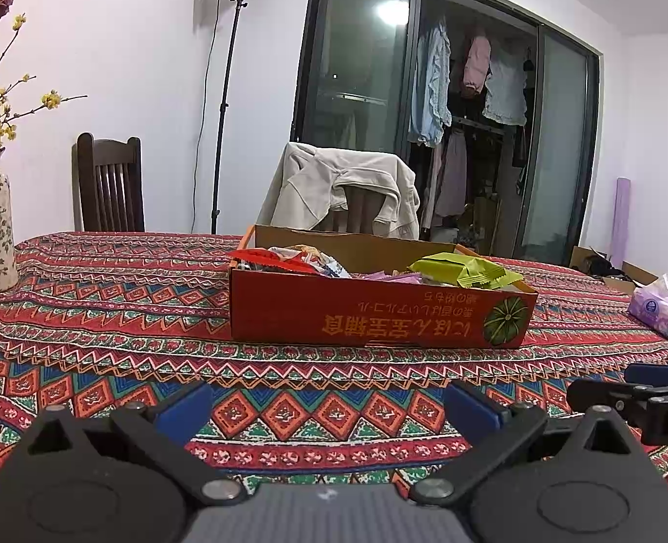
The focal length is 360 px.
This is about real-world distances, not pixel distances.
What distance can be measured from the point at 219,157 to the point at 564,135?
8.103ft

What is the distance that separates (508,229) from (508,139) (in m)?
1.084

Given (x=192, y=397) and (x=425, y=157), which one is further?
(x=425, y=157)

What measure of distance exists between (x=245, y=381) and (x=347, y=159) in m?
1.128

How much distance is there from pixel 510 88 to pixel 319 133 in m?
1.968

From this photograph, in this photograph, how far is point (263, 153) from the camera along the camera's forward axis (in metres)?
1.881

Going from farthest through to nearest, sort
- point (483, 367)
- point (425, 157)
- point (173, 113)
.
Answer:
point (425, 157)
point (173, 113)
point (483, 367)

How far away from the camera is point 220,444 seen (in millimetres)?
203

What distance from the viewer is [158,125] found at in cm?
123.9

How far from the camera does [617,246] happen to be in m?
2.369

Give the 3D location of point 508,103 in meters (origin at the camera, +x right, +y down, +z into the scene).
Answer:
(1.564, -1.532, 2.763)

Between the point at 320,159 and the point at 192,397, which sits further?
the point at 320,159

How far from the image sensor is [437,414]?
0.847ft

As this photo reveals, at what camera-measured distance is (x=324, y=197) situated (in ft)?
4.186

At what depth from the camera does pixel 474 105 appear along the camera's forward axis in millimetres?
2926

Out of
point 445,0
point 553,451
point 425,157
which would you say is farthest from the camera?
point 425,157

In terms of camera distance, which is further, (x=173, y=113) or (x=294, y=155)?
(x=173, y=113)

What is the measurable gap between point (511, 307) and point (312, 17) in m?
2.117

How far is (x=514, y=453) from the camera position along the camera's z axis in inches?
2.71

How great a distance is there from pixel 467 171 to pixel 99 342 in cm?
395.6

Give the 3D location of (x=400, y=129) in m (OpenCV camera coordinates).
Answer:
(0.403, -0.866, 2.082)

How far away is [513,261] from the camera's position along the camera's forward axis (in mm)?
843

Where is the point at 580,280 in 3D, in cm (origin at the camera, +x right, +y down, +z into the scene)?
(63.9, 1.4, 79.0)
